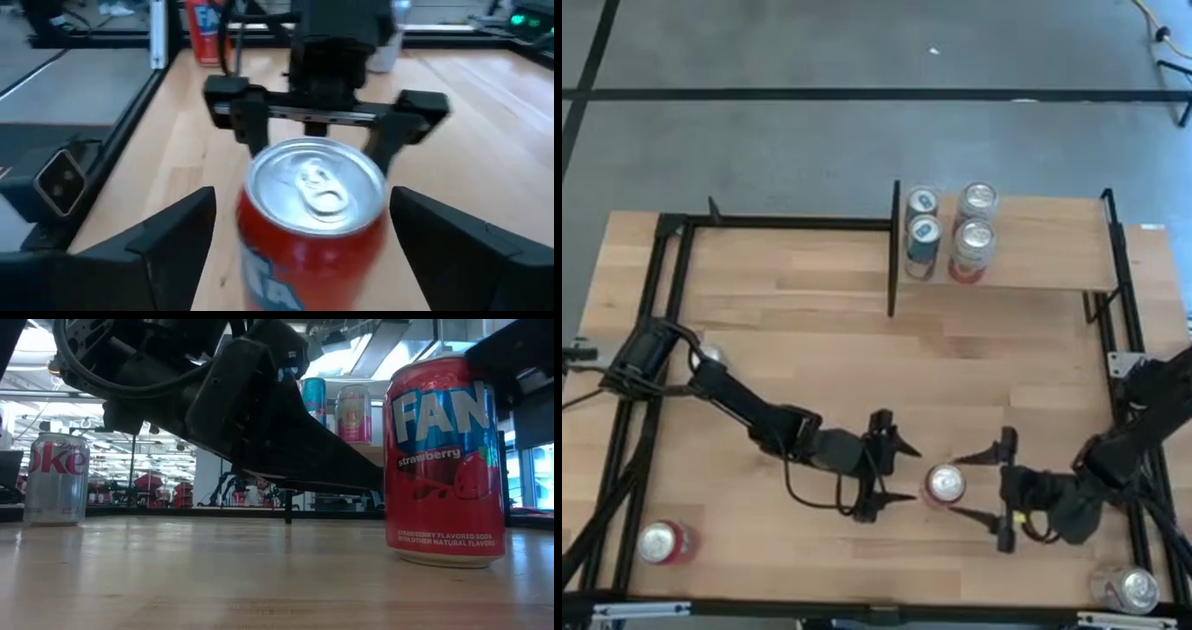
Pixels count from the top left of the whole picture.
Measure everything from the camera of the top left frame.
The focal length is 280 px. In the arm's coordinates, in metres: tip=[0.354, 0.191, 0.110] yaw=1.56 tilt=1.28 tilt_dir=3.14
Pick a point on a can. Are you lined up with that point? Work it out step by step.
Can: at (316, 217)
Going straight down, the gripper lands at: (304, 205)
Error right in the image ≈ 0.002 m
Error up in the image ≈ -0.012 m
Image right, in the arm's axes = (cos(yaw), sin(yaw)) = (cos(1.56), sin(1.56)) = (0.011, 1.000)
Image up, in the arm's axes = (-sin(yaw), cos(yaw)) = (-1.000, 0.011)
Move = error right * image right + error up * image up = 0.002 * (0.011, 1.000) + (-0.012) * (-1.000, 0.011) = (0.012, 0.002) m
New position = tip + move = (0.354, 0.191) + (0.012, 0.002) = (0.366, 0.193) m
Distance to move = sqrt(0.012^2 + 0.002^2) = 0.012 m
Lined up (within 0.02 m)? 0.012 < 0.02, so yes
